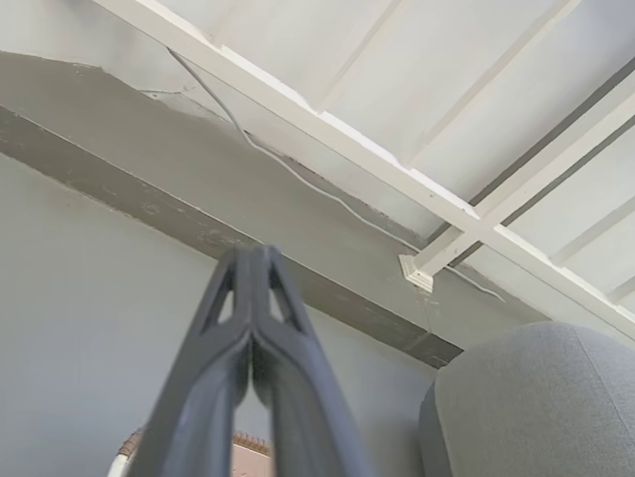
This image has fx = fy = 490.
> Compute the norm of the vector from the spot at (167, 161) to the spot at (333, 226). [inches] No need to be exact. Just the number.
14
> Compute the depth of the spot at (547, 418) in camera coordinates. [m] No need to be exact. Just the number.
0.61
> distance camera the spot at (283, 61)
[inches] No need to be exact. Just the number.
39
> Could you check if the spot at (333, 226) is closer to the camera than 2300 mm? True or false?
true
